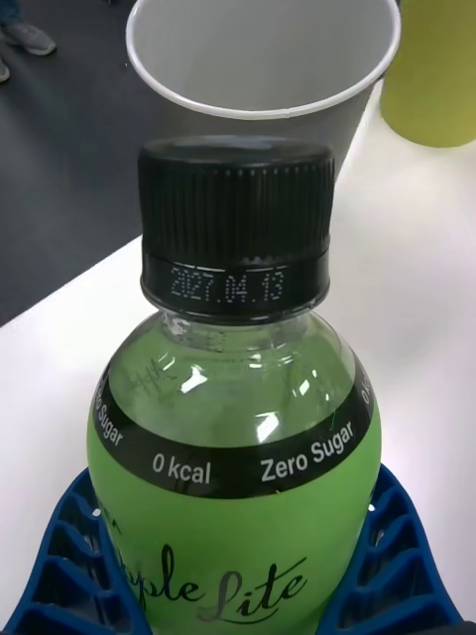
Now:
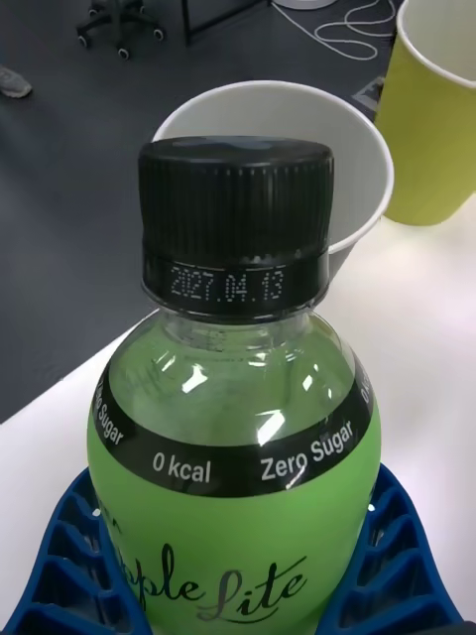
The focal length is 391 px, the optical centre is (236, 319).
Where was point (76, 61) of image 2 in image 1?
[100, 16]
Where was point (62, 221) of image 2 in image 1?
[83, 178]
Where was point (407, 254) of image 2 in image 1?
[424, 176]
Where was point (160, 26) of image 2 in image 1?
out of view
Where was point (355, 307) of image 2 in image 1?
[363, 228]
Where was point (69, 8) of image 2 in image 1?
out of view
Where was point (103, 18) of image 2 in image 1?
out of view
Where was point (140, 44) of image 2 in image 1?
out of view
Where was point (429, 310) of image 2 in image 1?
[445, 233]
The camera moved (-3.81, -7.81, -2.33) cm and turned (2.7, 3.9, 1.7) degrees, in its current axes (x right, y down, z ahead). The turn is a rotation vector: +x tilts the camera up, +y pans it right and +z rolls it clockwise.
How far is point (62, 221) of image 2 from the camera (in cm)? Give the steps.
Same point in image 1: (83, 178)
Lens distortion: small
With the camera's turn undone = (83, 178) rotated by (-2.7, -3.9, -1.7) degrees = (50, 200)
Disparity in y = 200 - 221 = -21 px
Pixels from centre = 200 - 319 = -119 px
Depth = (focal length × move down - pixels from centre × move ahead) / disparity = (391 × (-7.81) - (-119) × (-2.33)) / (-21) = (-3053.71 - 277.27) / (-21) = -3330.98 / (-21) = 158.6 cm
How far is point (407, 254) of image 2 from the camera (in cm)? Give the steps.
Same point in image 1: (424, 176)
Lens distortion: small
With the camera's turn undone = (424, 176) rotated by (-2.7, -3.9, -1.7) degrees = (386, 195)
Disparity in y = 195 - 254 = -59 px
Pixels from centre = 195 - 319 = -124 px
Depth = (focal length × move down - pixels from centre × move ahead) / disparity = (391 × (-7.81) - (-124) × (-2.33)) / (-59) = (-3053.71 - 288.92) / (-59) = -3342.63 / (-59) = 56.7 cm
